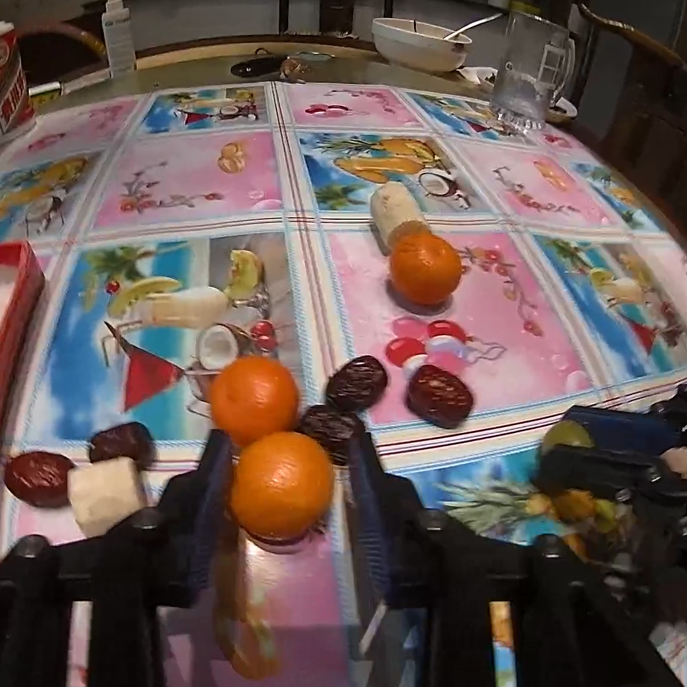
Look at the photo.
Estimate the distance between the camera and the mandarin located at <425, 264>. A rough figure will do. approximately 180 mm
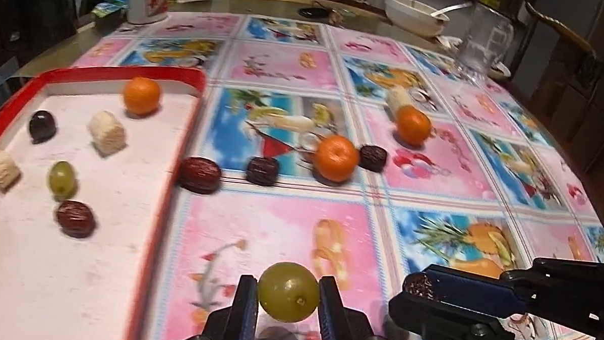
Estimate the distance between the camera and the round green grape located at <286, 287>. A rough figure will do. approximately 108 mm
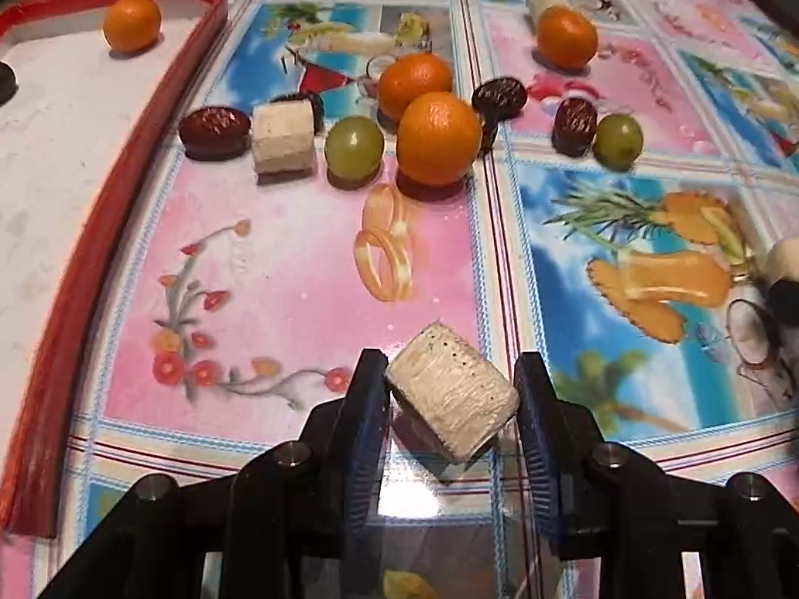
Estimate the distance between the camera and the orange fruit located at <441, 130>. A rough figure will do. approximately 169 mm
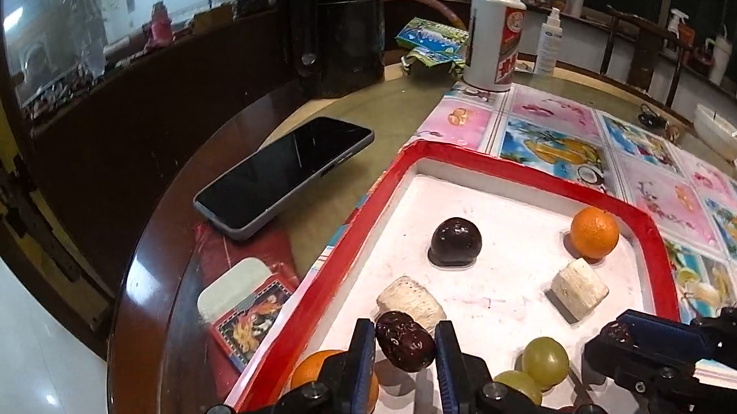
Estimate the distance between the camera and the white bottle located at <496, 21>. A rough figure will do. approximately 342 mm
